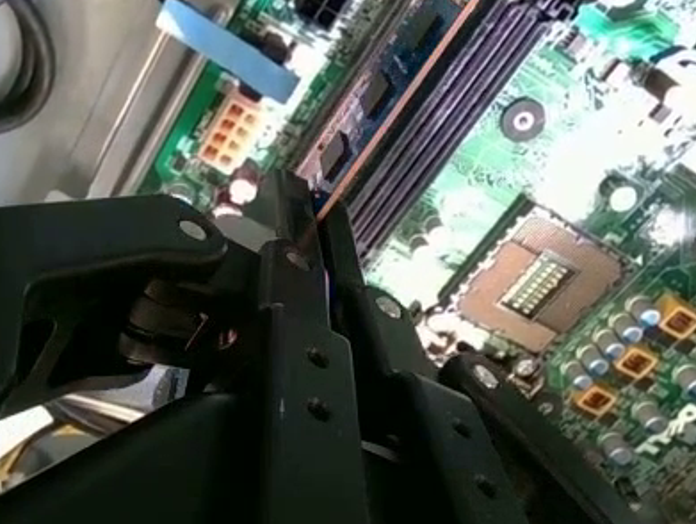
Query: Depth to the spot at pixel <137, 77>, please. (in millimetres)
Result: 189 mm.
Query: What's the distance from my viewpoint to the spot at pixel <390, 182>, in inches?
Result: 7.6 in.
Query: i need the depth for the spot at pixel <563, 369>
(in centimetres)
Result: 24.3 cm.
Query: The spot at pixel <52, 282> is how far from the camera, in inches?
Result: 3.2 in.
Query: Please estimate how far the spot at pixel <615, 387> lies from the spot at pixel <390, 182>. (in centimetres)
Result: 11.2 cm.
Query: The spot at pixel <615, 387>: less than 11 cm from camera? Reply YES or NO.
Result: NO.
